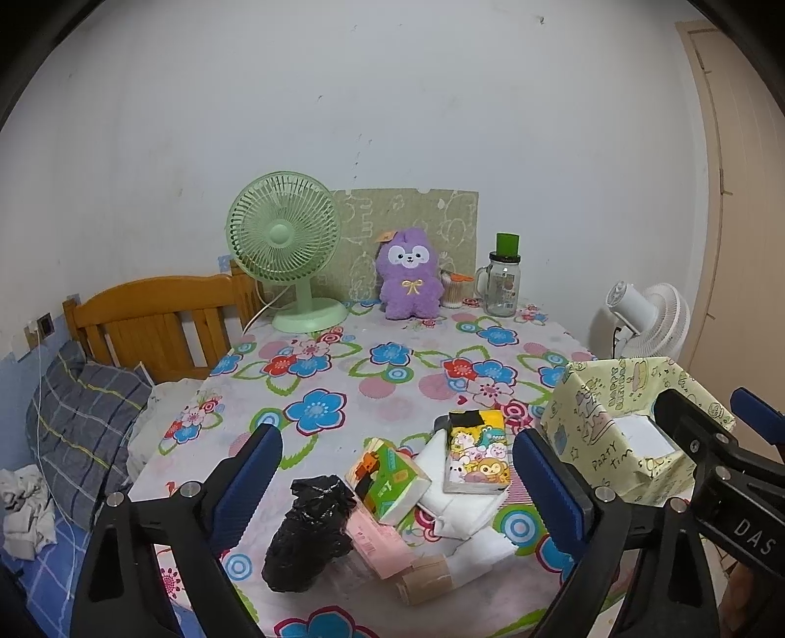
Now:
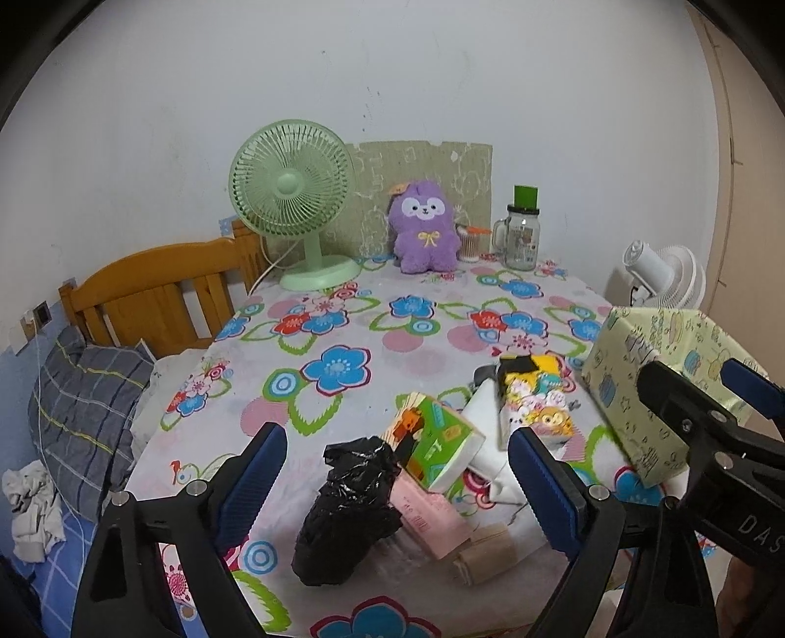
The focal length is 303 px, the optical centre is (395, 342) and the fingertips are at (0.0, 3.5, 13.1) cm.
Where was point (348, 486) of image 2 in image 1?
[308, 513]
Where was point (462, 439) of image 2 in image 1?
[408, 482]
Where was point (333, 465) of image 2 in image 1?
[298, 496]
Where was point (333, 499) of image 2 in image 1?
[296, 522]
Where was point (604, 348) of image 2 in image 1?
[558, 401]
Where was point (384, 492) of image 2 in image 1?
[338, 521]
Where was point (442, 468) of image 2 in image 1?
[390, 505]
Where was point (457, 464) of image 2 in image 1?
[404, 502]
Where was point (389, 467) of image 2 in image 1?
[343, 501]
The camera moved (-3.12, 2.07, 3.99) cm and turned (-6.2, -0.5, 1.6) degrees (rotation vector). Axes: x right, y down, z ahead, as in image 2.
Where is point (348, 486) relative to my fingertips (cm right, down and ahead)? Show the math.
Same point in image 1: (308, 513)
Lens distortion: too large to triangulate
Depth ≈ 15.9 cm
Right of the camera ≈ -2.7 cm
Down from the camera ≈ 8.2 cm
From the fingertips = (right, down, depth) − fingertips = (-2.7, 8.2, 15.9) − (0.0, 3.5, 13.1) = (-2.7, 4.7, 2.8) cm
Between the fingers? no
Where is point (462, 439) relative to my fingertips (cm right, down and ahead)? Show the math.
Same point in image 1: (408, 482)
Lens distortion: small
Corrected for the turn = (408, 482) rotated by (6.2, 0.5, -1.6) degrees = (413, 444)
Disparity in x = 413 − 462 = -49 px
Pixels from centre = 413 − 395 = 18 px
Depth = (focal length × move right − pixels from centre × move ahead) ÷ disparity = (303 × (-3.12) − 18 × 3.99) ÷ (-49) = (-945.36 − 71.82) ÷ (-49) = -1017.18 ÷ (-49) = 20.8 cm
Right of the camera ≈ 4.8 cm
Down from the camera ≈ 7.0 cm
From the fingertips = (right, down, depth) − fingertips = (4.8, 7.0, 20.8) − (0.0, 3.5, 13.1) = (4.8, 3.5, 7.7) cm
Between the fingers? no
